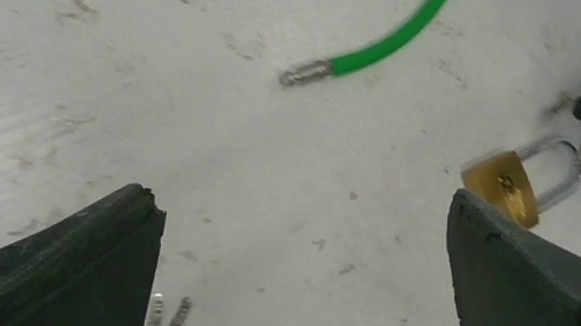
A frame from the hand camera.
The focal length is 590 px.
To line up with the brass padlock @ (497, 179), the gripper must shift right.
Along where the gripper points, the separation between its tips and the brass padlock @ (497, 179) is 15.2 centimetres.
